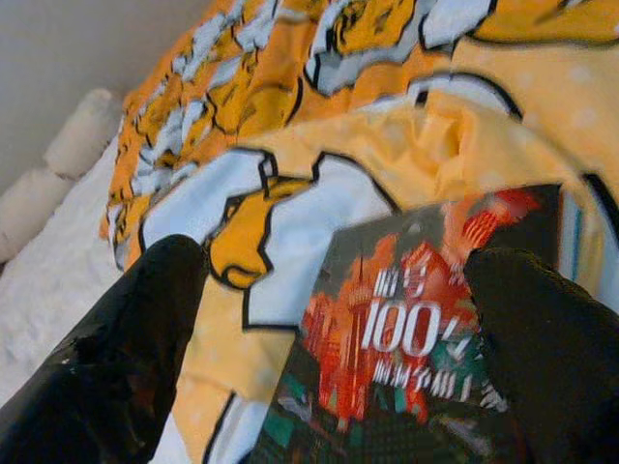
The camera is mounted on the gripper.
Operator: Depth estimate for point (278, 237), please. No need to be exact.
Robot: approximately 28 cm
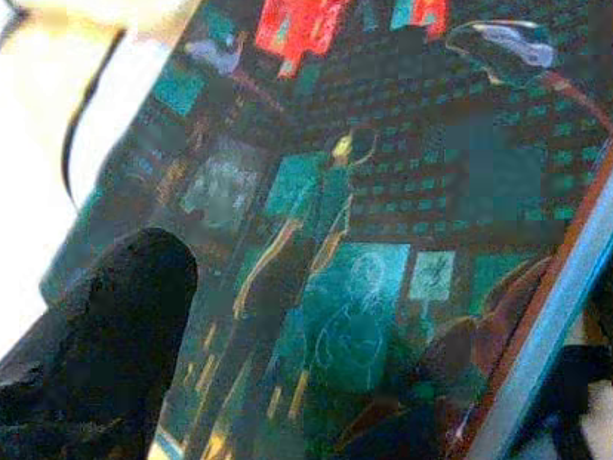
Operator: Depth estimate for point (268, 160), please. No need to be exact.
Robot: approximately 14 cm
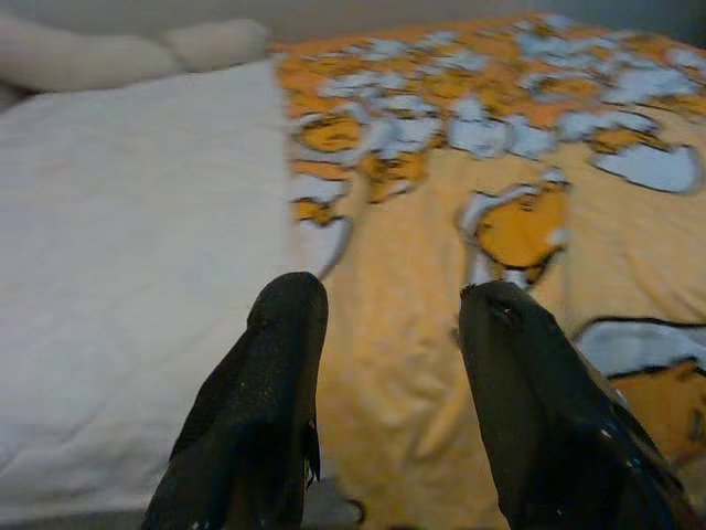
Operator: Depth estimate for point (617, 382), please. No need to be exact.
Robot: approximately 40 cm
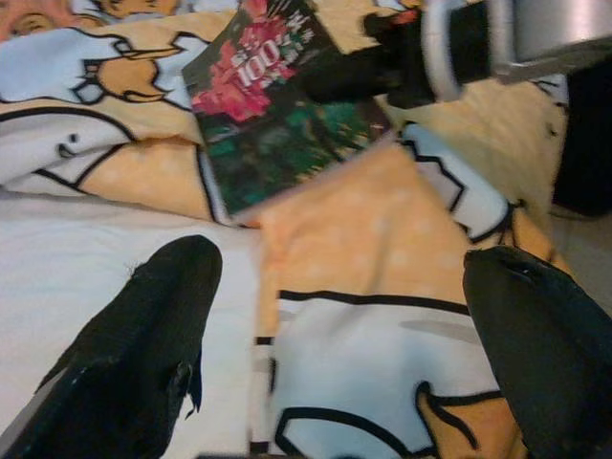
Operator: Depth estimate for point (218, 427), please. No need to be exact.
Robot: approximately 22 cm
